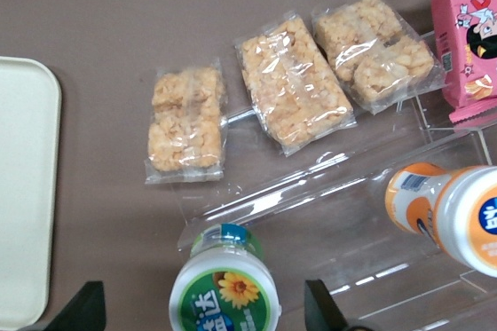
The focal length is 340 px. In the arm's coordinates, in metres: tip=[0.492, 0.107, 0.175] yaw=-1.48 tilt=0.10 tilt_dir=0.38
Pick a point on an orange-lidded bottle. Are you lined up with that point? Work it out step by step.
Orange-lidded bottle: pixel (456, 216)
Spot straight below the gripper: (209, 276)
Offset right in the image ≈ 0.120 m
Offset up in the image ≈ 0.027 m
Image right, in the arm's axes = (cos(yaw), sin(yaw)) = (cos(-1.48), sin(-1.48)) = (0.091, -0.996)
Image up, in the arm's axes = (-sin(yaw), cos(yaw)) = (0.996, 0.091)
Move = offset right × image right + offset up × image up = 0.120 × (0.091, -0.996) + 0.027 × (0.996, 0.091) = (0.038, -0.117) m
New position = tip + move = (0.492, 0.107) + (0.038, -0.117) = (0.530, -0.010) m
Distance to move = √(0.038² + (-0.117)²) = 0.123 m
Lined up (within 0.02 m)? 0.123 ≥ 0.02, so no
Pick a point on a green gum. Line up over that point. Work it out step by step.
Green gum: pixel (225, 303)
Spot straight below the gripper: (209, 276)
Offset right in the image ≈ 0.008 m
Offset up in the image ≈ -0.014 m
Image right, in the arm's axes = (cos(yaw), sin(yaw)) = (cos(-1.48), sin(-1.48)) = (0.091, -0.996)
Image up, in the arm's axes = (-sin(yaw), cos(yaw)) = (0.996, 0.091)
Move = offset right × image right + offset up × image up = 0.008 × (0.091, -0.996) + (-0.014) × (0.996, 0.091) = (-0.013, -0.009) m
New position = tip + move = (0.492, 0.107) + (-0.013, -0.009) = (0.479, 0.098) m
Distance to move = √((-0.013)² + (-0.009)²) = 0.016 m
Already lined up (within 0.02 m)? 0.016 < 0.02, so yes
